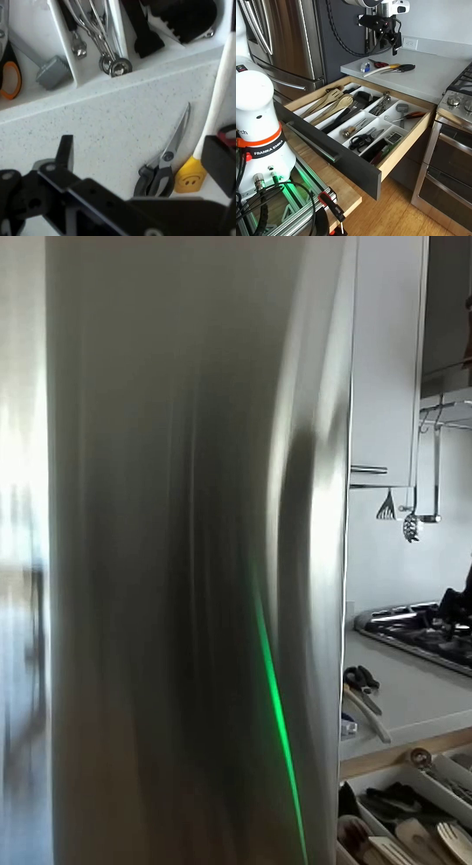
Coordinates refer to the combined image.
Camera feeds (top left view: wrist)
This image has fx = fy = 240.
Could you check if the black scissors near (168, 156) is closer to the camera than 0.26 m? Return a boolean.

False

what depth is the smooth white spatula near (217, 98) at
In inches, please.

14.3 in.

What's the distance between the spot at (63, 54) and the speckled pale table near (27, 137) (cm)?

17.6 cm.

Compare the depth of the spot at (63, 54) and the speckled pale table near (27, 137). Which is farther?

The spot at (63, 54).

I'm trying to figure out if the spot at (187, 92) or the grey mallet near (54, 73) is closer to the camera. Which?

The spot at (187, 92).

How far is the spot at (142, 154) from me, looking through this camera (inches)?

16.4 in.

